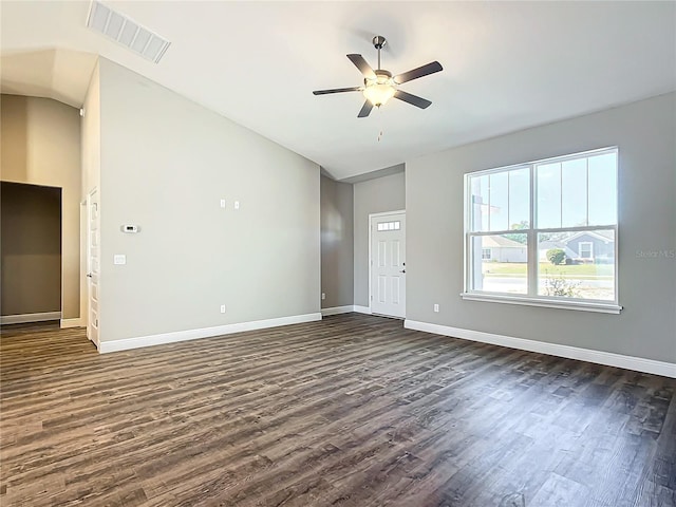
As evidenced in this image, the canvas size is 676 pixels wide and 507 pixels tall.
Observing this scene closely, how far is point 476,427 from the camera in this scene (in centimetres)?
259

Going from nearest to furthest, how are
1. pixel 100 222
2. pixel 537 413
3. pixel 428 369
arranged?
pixel 537 413
pixel 428 369
pixel 100 222

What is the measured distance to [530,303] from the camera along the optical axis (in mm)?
4648

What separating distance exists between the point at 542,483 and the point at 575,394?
1.61 meters

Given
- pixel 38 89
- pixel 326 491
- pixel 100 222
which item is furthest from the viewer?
pixel 38 89

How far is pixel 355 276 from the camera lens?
8.12m

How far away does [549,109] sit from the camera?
4.16 meters

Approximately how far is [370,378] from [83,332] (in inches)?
202

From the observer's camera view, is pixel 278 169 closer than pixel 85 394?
No

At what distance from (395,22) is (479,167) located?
269 centimetres

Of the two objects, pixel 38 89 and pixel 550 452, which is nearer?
pixel 550 452

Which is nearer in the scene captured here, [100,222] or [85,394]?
[85,394]

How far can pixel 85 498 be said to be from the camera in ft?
5.98

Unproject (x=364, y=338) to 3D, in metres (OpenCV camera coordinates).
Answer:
(0.41, 1.31, 5.41)

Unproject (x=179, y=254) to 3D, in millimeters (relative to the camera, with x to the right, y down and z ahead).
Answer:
(-2357, 8, 5227)

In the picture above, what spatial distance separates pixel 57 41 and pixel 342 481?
5566 millimetres

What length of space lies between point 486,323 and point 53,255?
8219 mm

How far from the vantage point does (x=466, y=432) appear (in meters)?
2.51

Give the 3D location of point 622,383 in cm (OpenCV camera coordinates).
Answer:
(279, 128, 345)

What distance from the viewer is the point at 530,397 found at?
10.3 feet

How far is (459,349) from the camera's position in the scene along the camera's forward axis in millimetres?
4766

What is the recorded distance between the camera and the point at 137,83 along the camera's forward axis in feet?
16.0

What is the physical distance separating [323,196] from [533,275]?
14.5 ft
